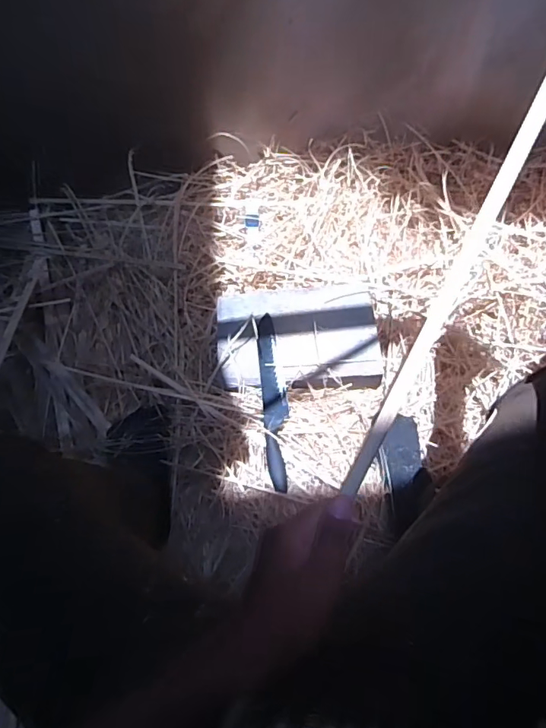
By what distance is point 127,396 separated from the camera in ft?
2.962

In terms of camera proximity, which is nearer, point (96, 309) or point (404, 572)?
point (404, 572)

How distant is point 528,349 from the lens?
916 millimetres

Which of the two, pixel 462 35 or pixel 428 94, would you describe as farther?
pixel 428 94

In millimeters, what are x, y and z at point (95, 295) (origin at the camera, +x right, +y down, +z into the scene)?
(-357, -137, 983)

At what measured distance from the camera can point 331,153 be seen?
1.031 meters

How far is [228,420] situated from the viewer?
815 millimetres

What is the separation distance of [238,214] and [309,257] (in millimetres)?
183

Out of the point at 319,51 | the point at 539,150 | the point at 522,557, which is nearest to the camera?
the point at 522,557

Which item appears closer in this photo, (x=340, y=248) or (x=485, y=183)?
(x=340, y=248)

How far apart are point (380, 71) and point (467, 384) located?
2.019 ft

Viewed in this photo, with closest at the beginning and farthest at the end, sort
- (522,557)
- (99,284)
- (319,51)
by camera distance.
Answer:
1. (522,557)
2. (319,51)
3. (99,284)

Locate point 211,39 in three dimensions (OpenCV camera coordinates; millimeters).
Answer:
(-109, -581, 873)

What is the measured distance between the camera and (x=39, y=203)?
1.076m

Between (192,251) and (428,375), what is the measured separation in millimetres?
518

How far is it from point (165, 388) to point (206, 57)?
2.025 feet

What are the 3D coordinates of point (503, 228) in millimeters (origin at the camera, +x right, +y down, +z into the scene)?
(480, -282, 1015)

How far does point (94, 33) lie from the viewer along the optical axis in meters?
0.901

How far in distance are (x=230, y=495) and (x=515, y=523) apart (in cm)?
45.6

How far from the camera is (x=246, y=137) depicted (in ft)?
3.400

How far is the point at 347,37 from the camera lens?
860 mm

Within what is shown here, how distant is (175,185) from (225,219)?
14.1 cm

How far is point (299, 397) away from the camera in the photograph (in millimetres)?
862
